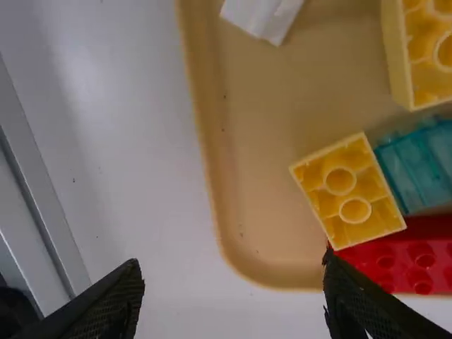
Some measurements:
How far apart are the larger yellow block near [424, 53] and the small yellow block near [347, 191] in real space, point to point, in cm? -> roughly 5.6 cm
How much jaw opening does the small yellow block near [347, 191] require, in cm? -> roughly 3.2 cm
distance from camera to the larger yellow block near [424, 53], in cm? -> roughly 9.2 cm
